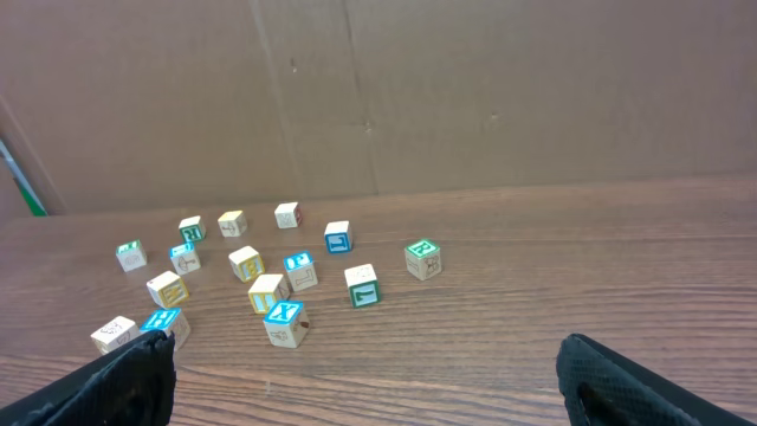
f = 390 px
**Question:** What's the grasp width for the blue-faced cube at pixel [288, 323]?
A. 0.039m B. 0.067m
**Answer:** A.

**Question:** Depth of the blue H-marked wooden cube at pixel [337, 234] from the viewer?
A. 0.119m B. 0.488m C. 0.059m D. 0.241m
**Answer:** B.

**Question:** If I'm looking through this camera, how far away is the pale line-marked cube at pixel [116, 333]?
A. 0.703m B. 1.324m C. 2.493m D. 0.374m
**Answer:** D.

